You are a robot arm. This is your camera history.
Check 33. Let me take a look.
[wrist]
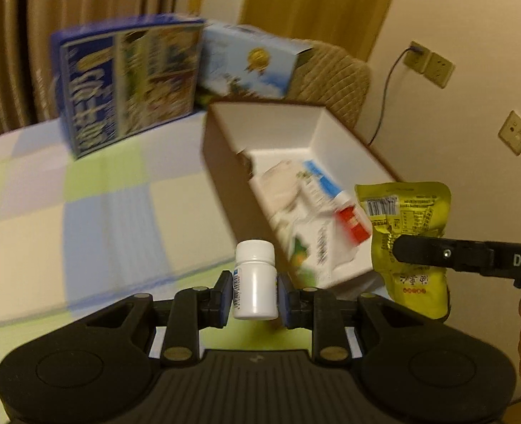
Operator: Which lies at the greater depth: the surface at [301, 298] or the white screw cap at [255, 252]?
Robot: The white screw cap at [255, 252]
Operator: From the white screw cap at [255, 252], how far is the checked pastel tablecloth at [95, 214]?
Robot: 30.0 cm
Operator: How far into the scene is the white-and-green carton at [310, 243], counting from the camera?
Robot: 33.4 cm
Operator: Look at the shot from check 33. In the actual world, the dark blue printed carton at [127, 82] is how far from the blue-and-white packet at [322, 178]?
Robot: 40.3 cm
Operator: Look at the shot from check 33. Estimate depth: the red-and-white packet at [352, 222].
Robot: 42.0 cm
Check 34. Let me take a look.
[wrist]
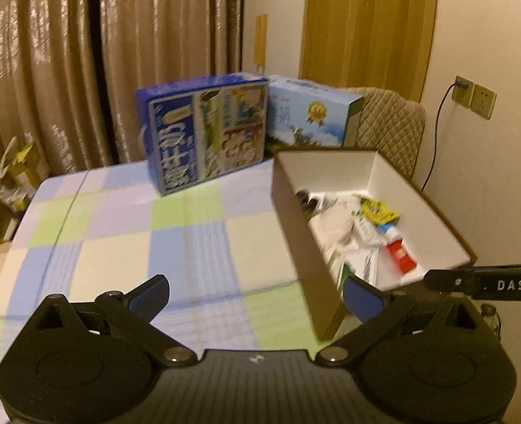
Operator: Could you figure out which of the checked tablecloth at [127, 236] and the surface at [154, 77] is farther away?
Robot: The surface at [154, 77]
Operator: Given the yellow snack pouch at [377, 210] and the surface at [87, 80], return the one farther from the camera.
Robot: The surface at [87, 80]
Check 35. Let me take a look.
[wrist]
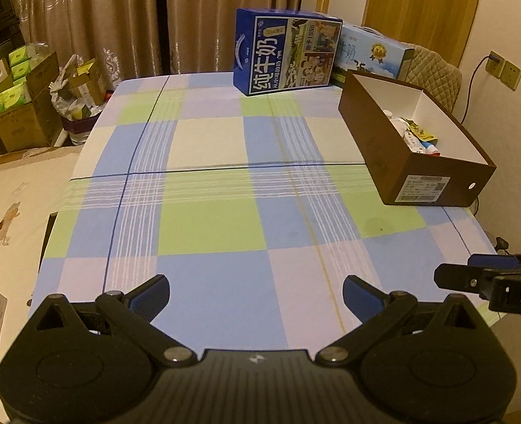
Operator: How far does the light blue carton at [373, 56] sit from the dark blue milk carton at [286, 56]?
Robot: 25.9 cm
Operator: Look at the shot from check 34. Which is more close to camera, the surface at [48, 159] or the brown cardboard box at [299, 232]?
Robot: The brown cardboard box at [299, 232]
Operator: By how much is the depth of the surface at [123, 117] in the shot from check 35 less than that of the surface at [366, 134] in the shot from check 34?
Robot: 21.6 cm
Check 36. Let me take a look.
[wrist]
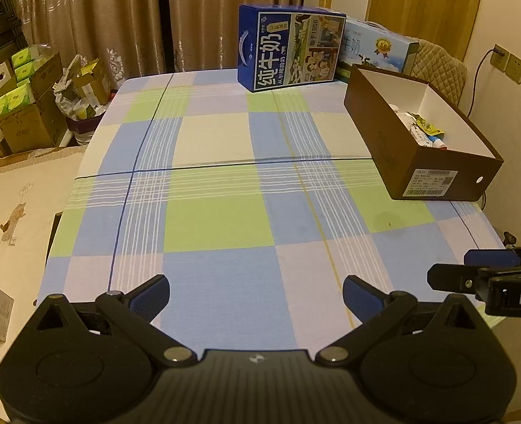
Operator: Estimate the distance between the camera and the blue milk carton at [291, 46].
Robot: 58.2 cm
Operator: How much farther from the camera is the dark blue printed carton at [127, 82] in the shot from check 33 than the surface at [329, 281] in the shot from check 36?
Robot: 6.0 cm
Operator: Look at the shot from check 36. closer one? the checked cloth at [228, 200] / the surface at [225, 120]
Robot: The checked cloth at [228, 200]
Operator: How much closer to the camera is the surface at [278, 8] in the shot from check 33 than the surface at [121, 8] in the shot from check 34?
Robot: 41.5 cm
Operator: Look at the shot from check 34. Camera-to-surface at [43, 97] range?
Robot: 107.9 cm
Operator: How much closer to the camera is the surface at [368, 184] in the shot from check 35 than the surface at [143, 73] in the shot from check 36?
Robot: 95.5 cm
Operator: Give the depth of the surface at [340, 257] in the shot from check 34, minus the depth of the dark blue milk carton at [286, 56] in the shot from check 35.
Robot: -18.3 cm
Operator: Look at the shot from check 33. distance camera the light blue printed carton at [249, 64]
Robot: 48.0 cm
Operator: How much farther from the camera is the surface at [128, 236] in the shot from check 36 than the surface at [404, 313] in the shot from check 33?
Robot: 27.1 cm
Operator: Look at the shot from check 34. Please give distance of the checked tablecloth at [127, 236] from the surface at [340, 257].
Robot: 38.9 cm
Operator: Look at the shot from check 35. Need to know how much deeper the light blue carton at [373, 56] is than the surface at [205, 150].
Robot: 12.5 cm
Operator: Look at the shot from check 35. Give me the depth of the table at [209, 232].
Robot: 37.2 cm
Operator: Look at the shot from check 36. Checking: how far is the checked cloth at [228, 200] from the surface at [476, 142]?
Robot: 54.0 cm
